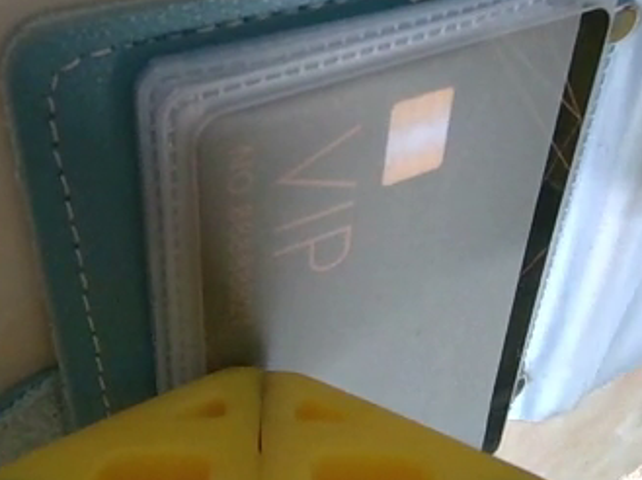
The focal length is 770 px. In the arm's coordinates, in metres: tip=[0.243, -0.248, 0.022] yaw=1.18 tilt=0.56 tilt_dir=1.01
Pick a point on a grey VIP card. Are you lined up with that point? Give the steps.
Grey VIP card: pixel (369, 200)
Spot straight below the gripper: (222, 357)
Offset right in the image: about 0.016 m
Offset up in the image: about 0.025 m
Image right, in the arm's axes = (cos(yaw), sin(yaw)) = (cos(1.18), sin(1.18)) = (0.381, 0.925)
Image up, in the arm's axes = (-sin(yaw), cos(yaw)) = (-0.925, 0.381)
Move = offset right * image right + offset up * image up = 0.016 * (0.381, 0.925) + 0.025 * (-0.925, 0.381) = (-0.017, 0.024) m
Target = tip + move = (0.243, -0.248) + (-0.017, 0.024) = (0.226, -0.224) m
Length of the move = sqrt((-0.017)^2 + 0.024^2) = 0.029 m
Lined up (within 0.02 m)? 0.029 >= 0.02, so no
